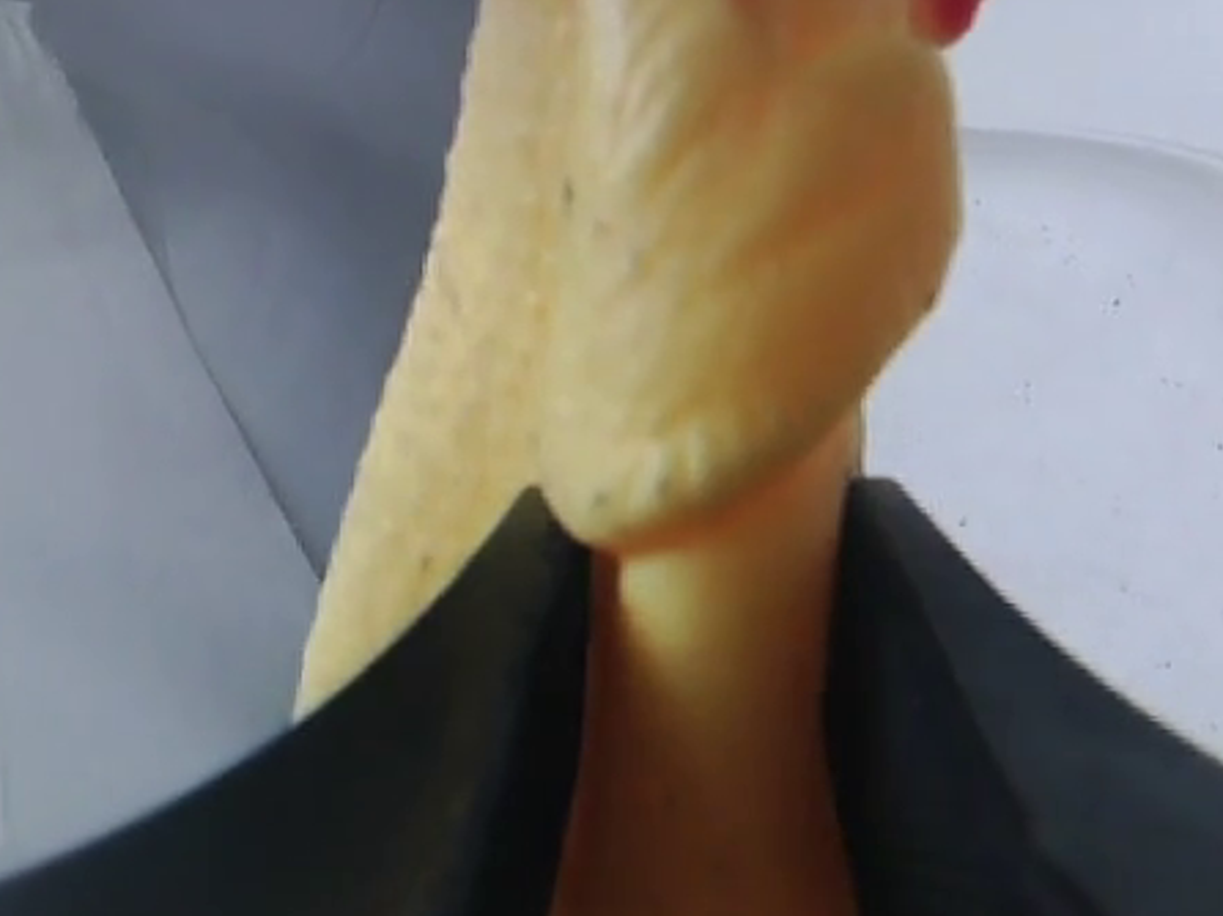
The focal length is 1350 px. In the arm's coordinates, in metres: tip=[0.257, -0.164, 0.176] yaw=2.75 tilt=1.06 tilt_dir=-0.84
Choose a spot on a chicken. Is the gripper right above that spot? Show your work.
Chicken: pixel (700, 215)
Spot straight below the gripper: right of the image
Offset right in the image ≈ 0.013 m (measured in the arm's xy plane; from this camera angle, the point appears left of the landing spot)
Offset up in the image ≈ 0.036 m
Image right, in the arm's axes = (cos(yaw), sin(yaw)) = (cos(2.75), sin(2.75)) = (-0.924, 0.382)
Image up, in the arm's axes = (-sin(yaw), cos(yaw)) = (-0.382, -0.924)
Move = offset right * image right + offset up * image up = 0.013 * (-0.924, 0.382) + 0.036 * (-0.382, -0.924) = (-0.026, -0.028) m
Goal = tip + move = (0.257, -0.164) + (-0.026, -0.028) = (0.231, -0.192) m
Distance to move = sqrt((-0.026)^2 + (-0.028)^2) = 0.038 m
Lined up (within 0.02 m)? 0.038 >= 0.02, so no
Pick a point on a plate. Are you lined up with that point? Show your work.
Plate: pixel (1122, 410)
Spot straight below the gripper: right of the image
Offset right in the image ≈ -0.122 m
Offset up in the image ≈ 0.007 m
Image right, in the arm's axes = (cos(yaw), sin(yaw)) = (cos(2.75), sin(2.75)) = (-0.924, 0.382)
Image up, in the arm's axes = (-sin(yaw), cos(yaw)) = (-0.382, -0.924)
Move = offset right * image right + offset up * image up = -0.122 * (-0.924, 0.382) + 0.007 * (-0.382, -0.924) = (0.110, -0.053) m
Goal = tip + move = (0.257, -0.164) + (0.110, -0.053) = (0.367, -0.217) m
Distance to move = sqrt(0.110^2 + (-0.053)^2) = 0.122 m
Lined up (within 0.02 m)? 0.122 >= 0.02, so no
